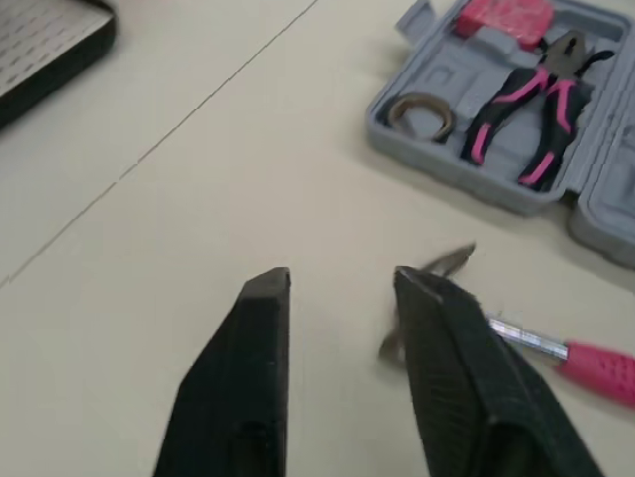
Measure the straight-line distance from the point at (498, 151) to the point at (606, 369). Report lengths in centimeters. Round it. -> Approximately 13 cm.
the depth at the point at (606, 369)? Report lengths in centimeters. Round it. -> Approximately 20 cm.
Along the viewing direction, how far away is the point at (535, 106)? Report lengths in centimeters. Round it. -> Approximately 29 cm.
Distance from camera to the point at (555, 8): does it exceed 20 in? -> No.
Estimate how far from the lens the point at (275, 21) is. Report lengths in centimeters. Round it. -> Approximately 36 cm.
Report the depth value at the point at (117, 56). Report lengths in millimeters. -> Approximately 339 mm.
